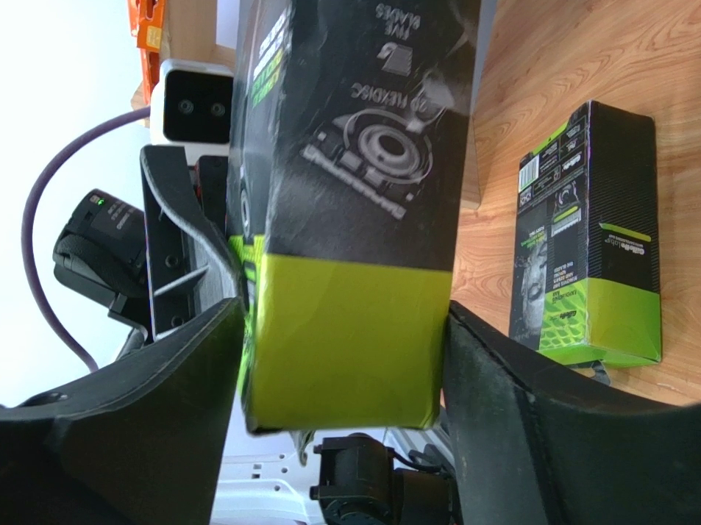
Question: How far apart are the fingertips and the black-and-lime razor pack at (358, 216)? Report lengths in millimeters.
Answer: roughly 42 millimeters

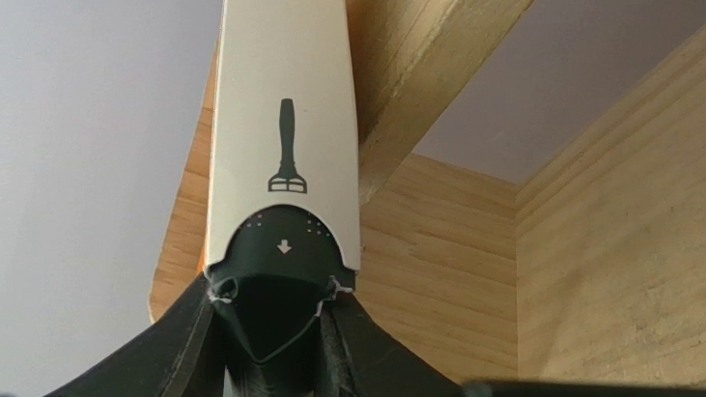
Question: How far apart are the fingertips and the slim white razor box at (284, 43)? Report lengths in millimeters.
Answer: roughly 58 millimeters

